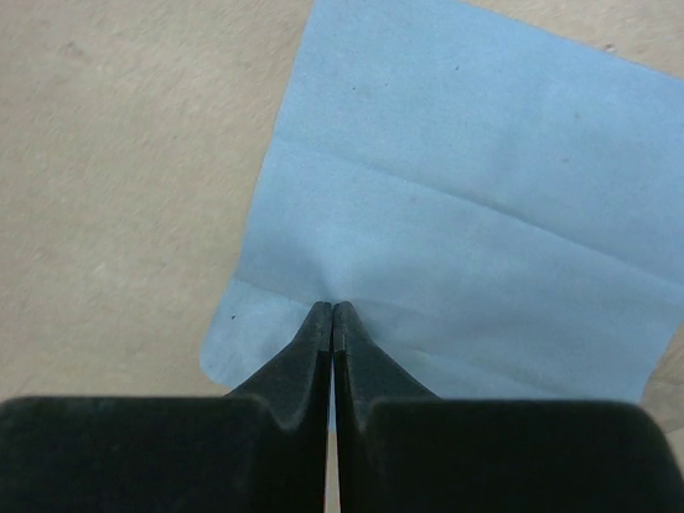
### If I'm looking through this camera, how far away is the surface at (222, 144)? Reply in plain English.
143 mm from the camera.

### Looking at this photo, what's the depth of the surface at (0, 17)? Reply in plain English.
The depth is 139 mm.

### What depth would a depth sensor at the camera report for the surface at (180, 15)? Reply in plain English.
The depth is 136 mm.

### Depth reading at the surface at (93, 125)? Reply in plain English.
Depth: 144 mm.

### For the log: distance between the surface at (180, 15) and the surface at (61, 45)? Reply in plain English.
My estimate is 37 mm.

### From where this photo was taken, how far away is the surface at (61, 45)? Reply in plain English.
140 mm, roughly.

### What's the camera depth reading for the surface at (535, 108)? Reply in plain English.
I'd say 138 mm.

